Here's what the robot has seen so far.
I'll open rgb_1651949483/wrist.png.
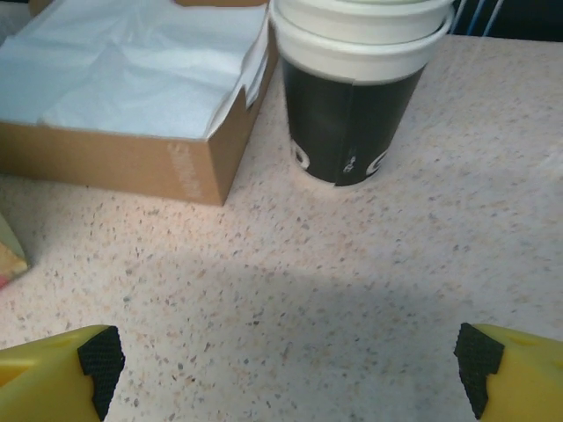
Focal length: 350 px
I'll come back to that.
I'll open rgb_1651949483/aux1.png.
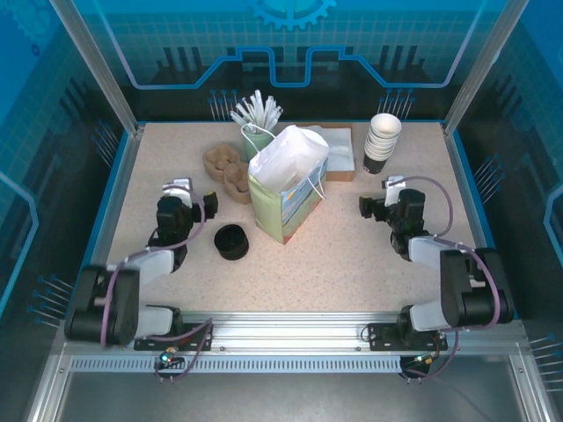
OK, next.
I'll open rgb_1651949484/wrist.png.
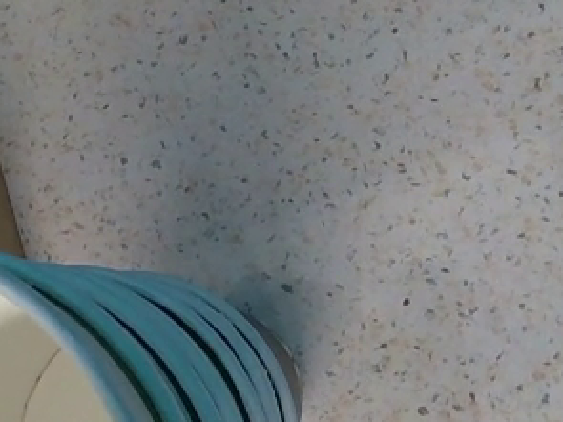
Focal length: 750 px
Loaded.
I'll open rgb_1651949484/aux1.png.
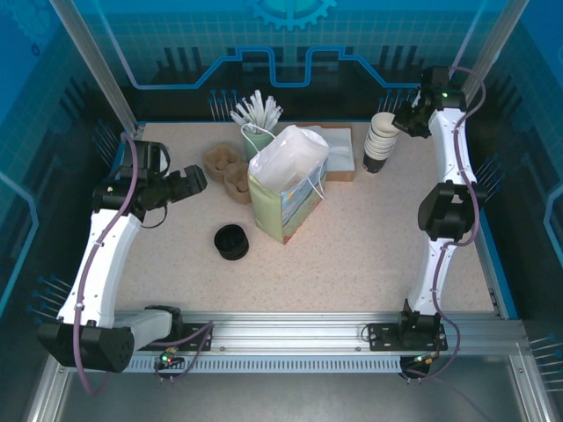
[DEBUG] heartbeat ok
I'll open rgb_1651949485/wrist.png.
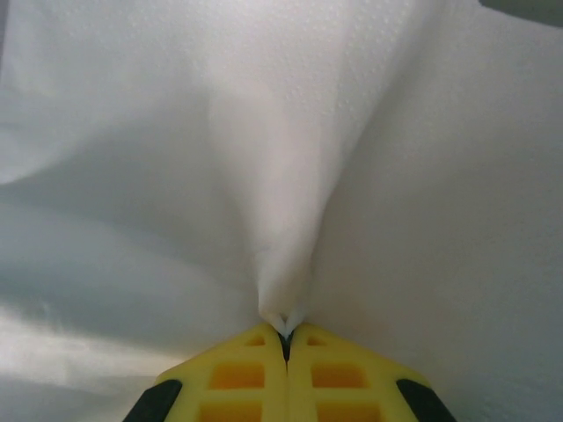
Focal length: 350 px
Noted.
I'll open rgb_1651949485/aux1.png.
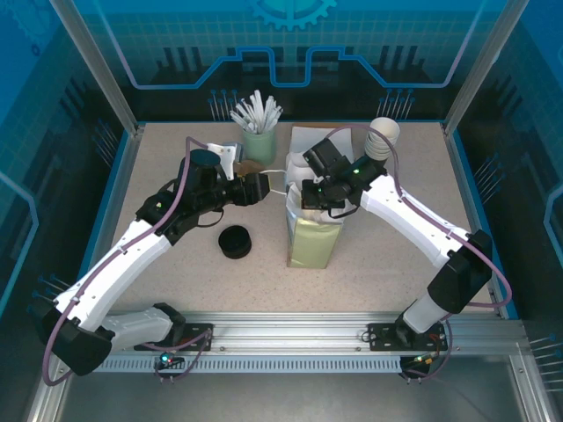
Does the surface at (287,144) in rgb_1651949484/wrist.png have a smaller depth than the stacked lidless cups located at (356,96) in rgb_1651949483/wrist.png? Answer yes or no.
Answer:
No.
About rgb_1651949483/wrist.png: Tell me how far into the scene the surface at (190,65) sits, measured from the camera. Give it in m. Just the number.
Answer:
0.261
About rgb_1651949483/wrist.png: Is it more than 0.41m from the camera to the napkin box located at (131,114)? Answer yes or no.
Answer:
No.
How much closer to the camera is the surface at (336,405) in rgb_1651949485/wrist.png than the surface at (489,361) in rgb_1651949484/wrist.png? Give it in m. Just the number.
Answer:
0.222
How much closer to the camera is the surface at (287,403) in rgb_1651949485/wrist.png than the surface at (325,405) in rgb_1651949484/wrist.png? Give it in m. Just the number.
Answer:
0.230
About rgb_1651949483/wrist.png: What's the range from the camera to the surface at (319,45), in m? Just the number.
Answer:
0.153
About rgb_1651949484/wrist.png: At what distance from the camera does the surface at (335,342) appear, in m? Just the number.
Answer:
0.288
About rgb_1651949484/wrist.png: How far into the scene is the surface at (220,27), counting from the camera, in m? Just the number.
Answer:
0.308
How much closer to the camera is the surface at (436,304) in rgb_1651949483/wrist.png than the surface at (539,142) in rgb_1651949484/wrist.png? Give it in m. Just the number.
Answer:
0.093
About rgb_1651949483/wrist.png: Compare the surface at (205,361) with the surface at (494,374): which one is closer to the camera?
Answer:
surface at (494,374)
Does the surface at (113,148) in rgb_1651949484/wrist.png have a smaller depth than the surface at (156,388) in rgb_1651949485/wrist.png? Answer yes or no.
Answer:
No.
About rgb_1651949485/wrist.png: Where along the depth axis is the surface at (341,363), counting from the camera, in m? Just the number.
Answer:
0.070
